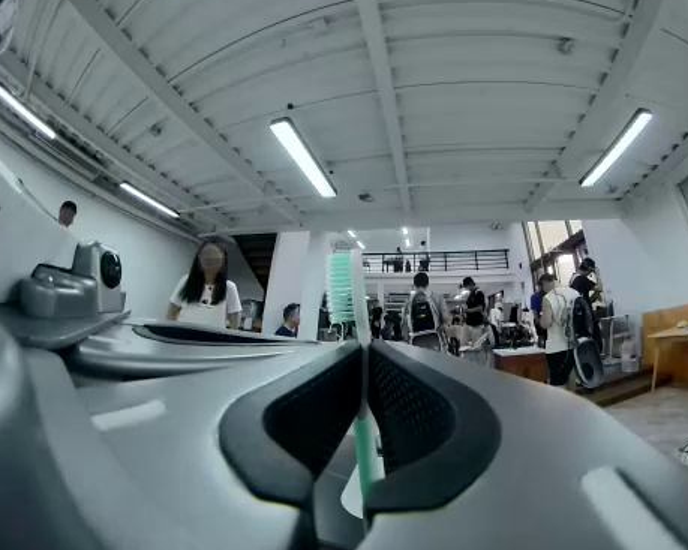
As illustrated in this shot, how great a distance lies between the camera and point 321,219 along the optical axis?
3.877 metres

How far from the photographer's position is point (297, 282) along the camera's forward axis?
3950mm

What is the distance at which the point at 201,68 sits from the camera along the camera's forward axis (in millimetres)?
1262

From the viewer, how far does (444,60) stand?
1.069 metres

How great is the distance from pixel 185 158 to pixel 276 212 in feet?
5.868

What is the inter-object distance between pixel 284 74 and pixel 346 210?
8.061 feet

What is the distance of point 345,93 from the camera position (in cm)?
151.2

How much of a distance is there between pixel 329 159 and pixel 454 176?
5.178 feet

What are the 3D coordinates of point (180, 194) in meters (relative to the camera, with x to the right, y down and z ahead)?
(-2.936, -1.308, 3.439)

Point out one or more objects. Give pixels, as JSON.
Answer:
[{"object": "green toothbrush", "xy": [344, 286]}]

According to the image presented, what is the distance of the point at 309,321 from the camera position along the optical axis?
378.9cm

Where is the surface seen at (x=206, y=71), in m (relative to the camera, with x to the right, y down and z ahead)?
(-1.239, -1.634, 1.300)

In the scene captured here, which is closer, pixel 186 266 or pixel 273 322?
pixel 273 322

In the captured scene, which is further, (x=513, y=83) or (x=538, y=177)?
(x=538, y=177)

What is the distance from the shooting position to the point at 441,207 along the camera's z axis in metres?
3.195

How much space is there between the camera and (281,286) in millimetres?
4034

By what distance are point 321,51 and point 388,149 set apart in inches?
47.66

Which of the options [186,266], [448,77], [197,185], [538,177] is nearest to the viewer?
[448,77]
